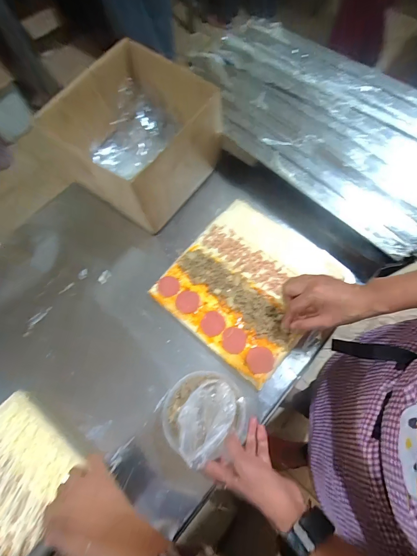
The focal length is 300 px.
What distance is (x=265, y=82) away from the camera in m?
0.612

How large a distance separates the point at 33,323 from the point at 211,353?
330 millimetres

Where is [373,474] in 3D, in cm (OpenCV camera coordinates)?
(19.2, 22.9, 34.4)

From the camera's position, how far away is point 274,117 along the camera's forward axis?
1.893 ft

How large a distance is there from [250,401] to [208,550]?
0.195 m

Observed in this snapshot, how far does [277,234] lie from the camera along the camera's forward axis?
0.713 meters

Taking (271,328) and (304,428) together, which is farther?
(304,428)

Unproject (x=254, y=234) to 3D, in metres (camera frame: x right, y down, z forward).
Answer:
(0.113, -0.106, 0.725)

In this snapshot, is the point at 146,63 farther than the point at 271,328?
Yes

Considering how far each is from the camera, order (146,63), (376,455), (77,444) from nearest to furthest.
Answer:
(376,455), (77,444), (146,63)

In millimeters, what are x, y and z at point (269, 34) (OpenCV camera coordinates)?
(132, -523, 636)

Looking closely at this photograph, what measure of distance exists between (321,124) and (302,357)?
432mm

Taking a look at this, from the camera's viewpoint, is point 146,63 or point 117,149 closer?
point 146,63

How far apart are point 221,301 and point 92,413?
27.9cm

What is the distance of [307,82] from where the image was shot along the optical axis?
0.586 metres

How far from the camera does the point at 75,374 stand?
20.09 inches

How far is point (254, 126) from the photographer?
1.883 ft

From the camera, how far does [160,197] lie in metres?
0.535

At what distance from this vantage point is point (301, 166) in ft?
1.758

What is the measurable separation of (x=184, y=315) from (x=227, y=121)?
1.293 ft

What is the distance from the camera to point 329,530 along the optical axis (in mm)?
300

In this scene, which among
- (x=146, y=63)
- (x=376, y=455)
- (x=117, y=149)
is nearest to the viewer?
(x=376, y=455)

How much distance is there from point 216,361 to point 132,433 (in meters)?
0.173
